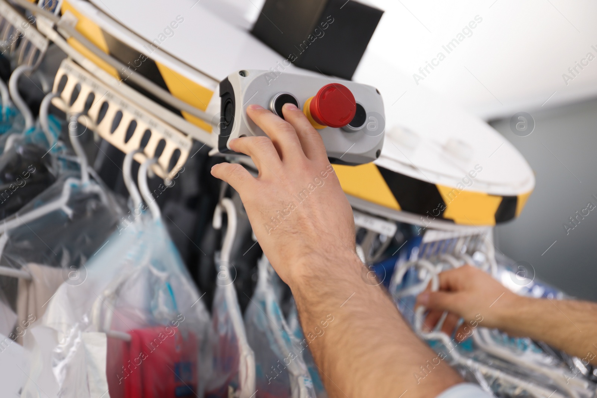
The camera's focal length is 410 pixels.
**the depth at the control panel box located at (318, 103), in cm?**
about 39.1cm

